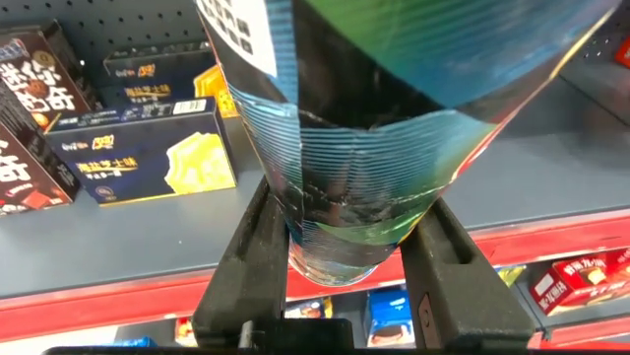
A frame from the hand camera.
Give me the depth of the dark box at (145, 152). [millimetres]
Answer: 323
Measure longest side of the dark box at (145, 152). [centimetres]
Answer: 15.7
